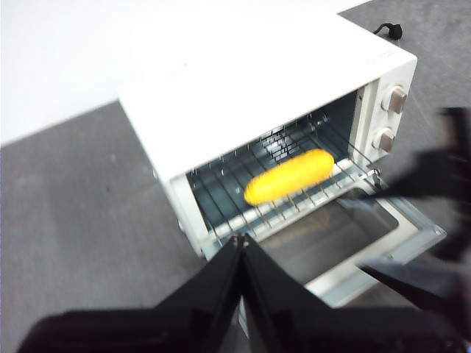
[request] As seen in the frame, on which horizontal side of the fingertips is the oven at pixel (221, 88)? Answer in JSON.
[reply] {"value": "left"}
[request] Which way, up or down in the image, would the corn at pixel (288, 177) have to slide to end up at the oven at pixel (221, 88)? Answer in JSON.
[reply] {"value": "up"}
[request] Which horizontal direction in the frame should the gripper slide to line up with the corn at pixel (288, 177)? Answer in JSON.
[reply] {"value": "right"}
